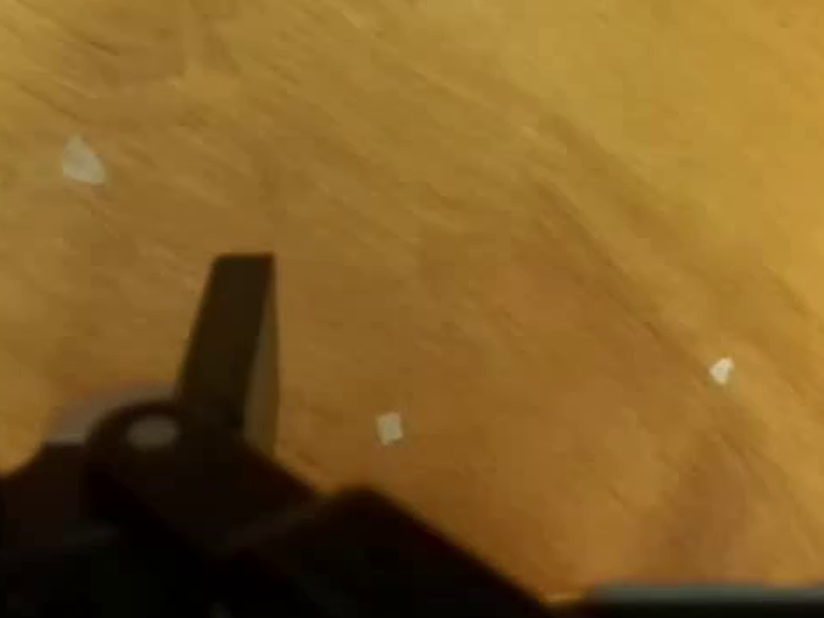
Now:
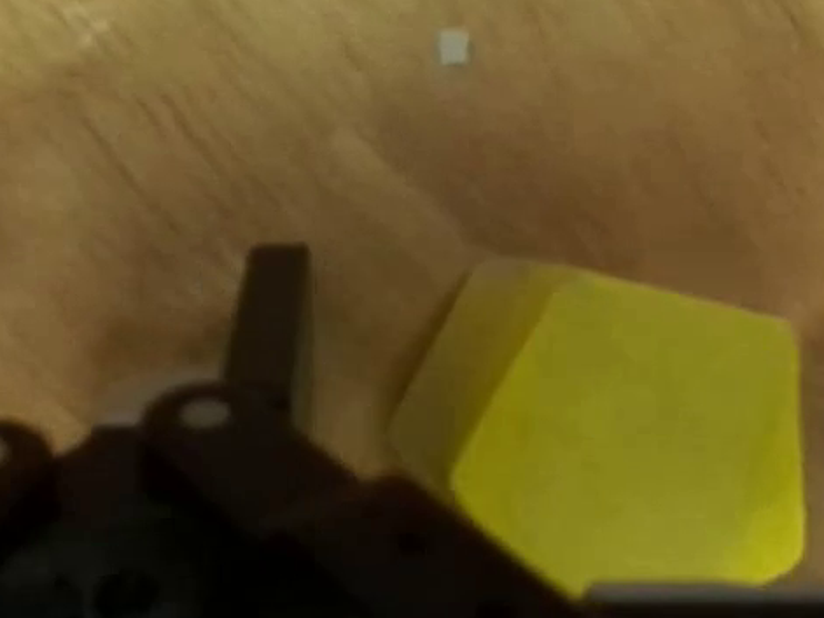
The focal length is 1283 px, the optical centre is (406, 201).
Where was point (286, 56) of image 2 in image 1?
hidden
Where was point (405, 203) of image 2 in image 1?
hidden
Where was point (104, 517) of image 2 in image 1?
on the gripper
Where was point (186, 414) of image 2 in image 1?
on the gripper
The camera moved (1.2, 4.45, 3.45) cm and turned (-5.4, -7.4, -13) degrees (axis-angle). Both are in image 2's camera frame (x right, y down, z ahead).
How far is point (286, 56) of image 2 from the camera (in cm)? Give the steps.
Match in image 1: hidden, so can't triangulate
Depth ≈ 19.5 cm
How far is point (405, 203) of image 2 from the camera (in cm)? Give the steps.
Match in image 1: hidden, so can't triangulate
Depth ≈ 19.7 cm
